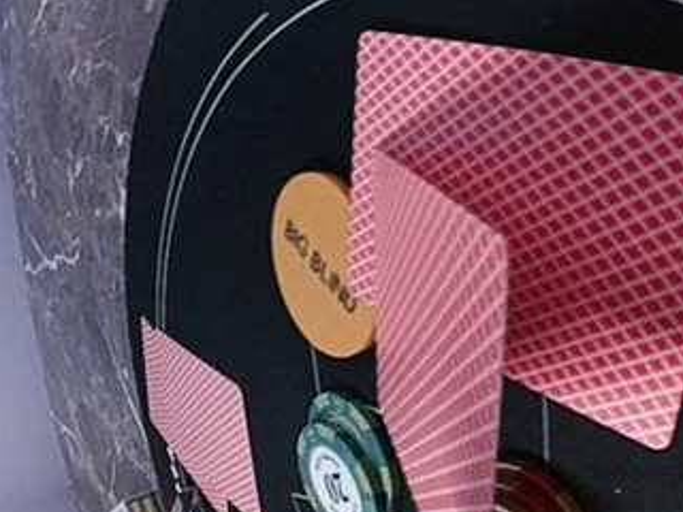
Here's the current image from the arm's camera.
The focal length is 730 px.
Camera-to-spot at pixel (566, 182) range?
roughly 12 cm
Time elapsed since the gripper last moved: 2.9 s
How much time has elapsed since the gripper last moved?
2.9 seconds
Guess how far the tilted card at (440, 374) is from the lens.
roughly 15 cm
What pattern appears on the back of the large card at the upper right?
The back of the card bears a red diamond lattice with pale crossing lines.
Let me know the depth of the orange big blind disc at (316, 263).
roughly 19 cm
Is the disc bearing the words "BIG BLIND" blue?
No, it is orange.
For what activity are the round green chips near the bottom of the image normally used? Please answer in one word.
Betting
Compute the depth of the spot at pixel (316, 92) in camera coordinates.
roughly 18 cm
